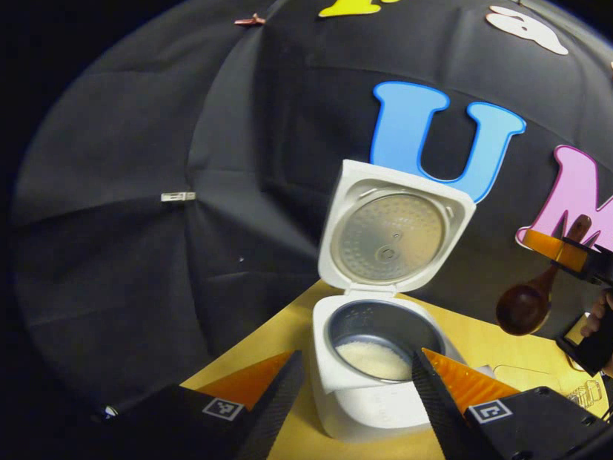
Operator: From this vantage point, how far off is point (261,300)? Give it in cm. Format: JSON
Robot: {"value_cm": 81.1}
Operator: I'm wondering how far point (261,300) is from point (528,386). Give it in cm. Format: JSON
Robot: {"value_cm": 89.7}
Operator: Checking: how far is point (528,386) from my camera right now? Give it in cm. Format: JSON
Robot: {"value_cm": 25.6}
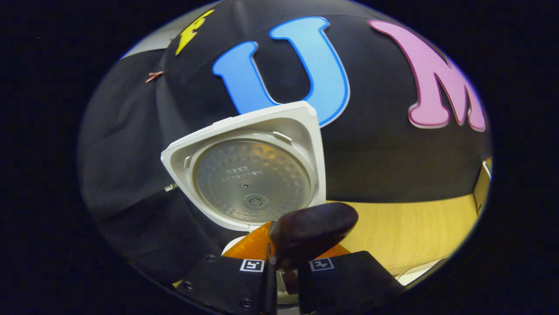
Operator: From this vantage point, how far off is point (239,227)? Give it in cm. Format: JSON
Robot: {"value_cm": 23.9}
Operator: I'm wondering how far point (277,255) is from point (267,140). Give it in cm. Format: JSON
Robot: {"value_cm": 13.2}
Operator: Checking: how far is point (185,78) from my camera right now? Give it in cm. Format: JSON
Robot: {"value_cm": 34.9}
